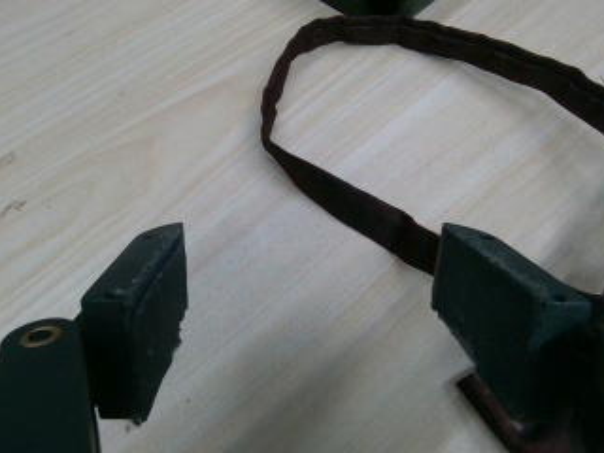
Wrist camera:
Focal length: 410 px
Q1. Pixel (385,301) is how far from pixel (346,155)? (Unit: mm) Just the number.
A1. 61

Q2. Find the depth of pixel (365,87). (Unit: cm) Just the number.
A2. 18.5

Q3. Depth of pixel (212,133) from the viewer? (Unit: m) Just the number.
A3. 0.174

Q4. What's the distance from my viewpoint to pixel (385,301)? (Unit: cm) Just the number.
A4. 14.2

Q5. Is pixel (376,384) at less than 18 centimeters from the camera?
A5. Yep

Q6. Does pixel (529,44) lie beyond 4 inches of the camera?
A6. Yep

